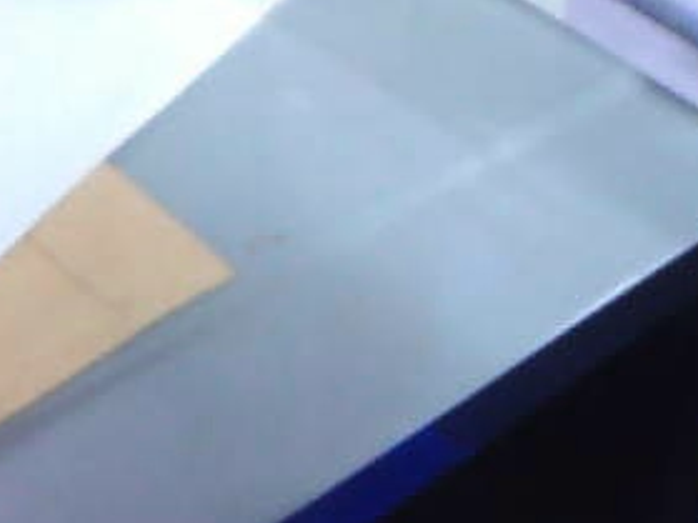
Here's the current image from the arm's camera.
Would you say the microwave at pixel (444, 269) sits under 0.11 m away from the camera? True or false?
false
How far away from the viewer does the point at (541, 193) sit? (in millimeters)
Close to 197 mm.
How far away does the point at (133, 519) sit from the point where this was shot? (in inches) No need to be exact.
Estimated at 6 in.
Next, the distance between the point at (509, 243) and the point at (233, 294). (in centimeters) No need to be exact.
Around 5 cm, point to point.
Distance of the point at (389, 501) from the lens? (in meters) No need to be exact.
Close to 0.18 m.
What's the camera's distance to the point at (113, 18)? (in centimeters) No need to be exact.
Looks like 23 cm.
